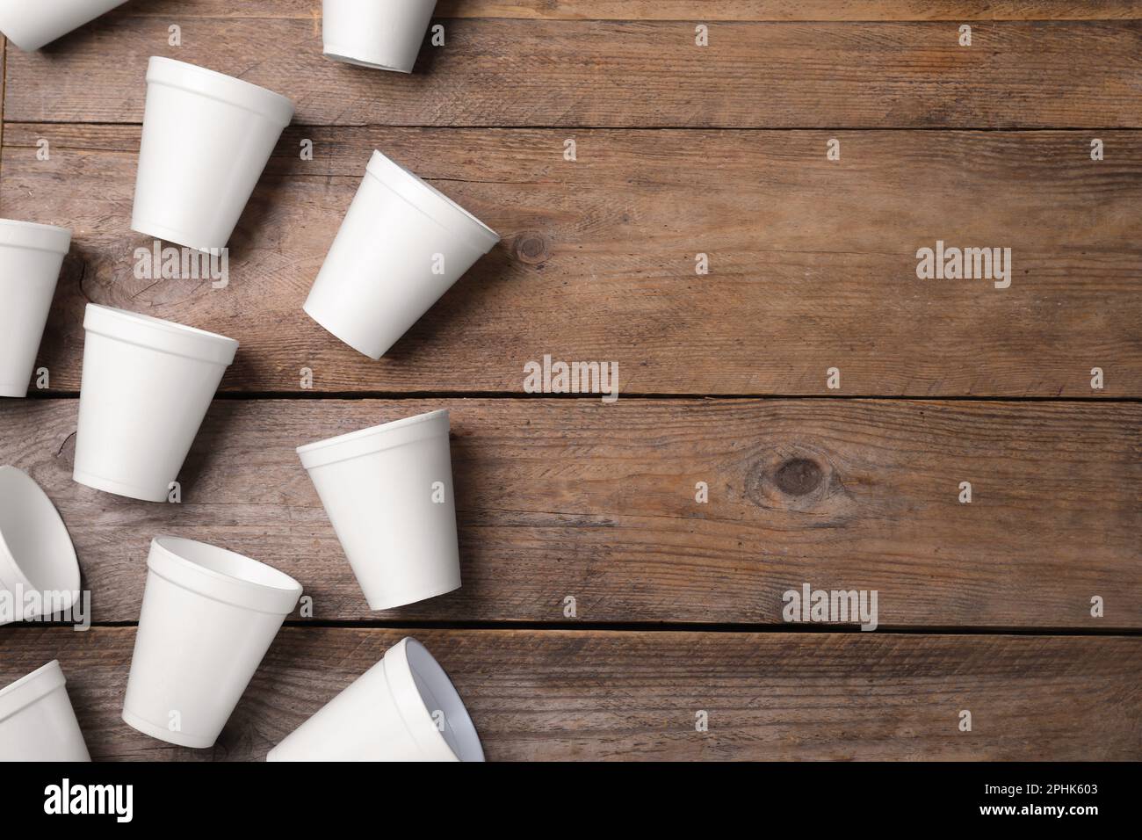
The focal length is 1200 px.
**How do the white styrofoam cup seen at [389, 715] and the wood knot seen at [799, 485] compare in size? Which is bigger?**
The bigger one is the white styrofoam cup.

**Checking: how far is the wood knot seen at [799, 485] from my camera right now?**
Roughly 24.8 inches.

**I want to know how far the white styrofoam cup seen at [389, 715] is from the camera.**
That's 22.2 inches.

